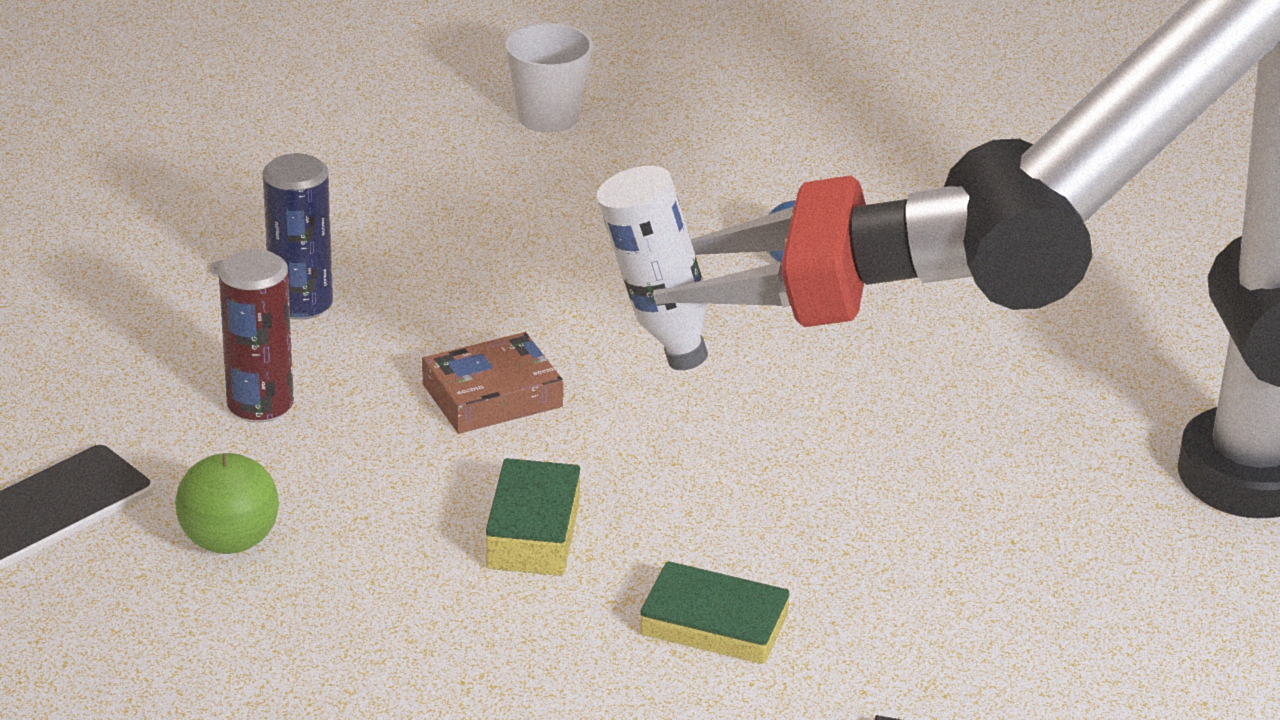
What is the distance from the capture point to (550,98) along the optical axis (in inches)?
106.33

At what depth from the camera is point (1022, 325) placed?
98.27 inches

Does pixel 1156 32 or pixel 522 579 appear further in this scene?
pixel 522 579

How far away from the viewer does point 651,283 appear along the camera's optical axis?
6.920ft

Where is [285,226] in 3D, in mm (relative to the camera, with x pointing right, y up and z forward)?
(-287, 108, 2415)

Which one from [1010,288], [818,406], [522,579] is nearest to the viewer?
[1010,288]

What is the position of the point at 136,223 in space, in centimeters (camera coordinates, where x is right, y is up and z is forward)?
(-43.6, 11.8, 258.4)

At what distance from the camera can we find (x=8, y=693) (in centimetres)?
208.7

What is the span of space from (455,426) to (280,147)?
459mm

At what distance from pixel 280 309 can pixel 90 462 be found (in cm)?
18.7

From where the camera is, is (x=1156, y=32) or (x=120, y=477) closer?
(x=1156, y=32)

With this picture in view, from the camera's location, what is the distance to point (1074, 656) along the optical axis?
215.3 cm

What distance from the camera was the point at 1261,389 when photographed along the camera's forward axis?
88.43 inches

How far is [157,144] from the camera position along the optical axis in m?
2.69

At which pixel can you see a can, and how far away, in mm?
(256, 335), 2301 mm

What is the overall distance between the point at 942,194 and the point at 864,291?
475 millimetres

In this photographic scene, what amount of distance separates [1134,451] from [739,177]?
0.50 m

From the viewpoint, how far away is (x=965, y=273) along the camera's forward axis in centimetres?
206.3

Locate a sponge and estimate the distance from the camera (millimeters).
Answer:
(714, 612), 2144 millimeters
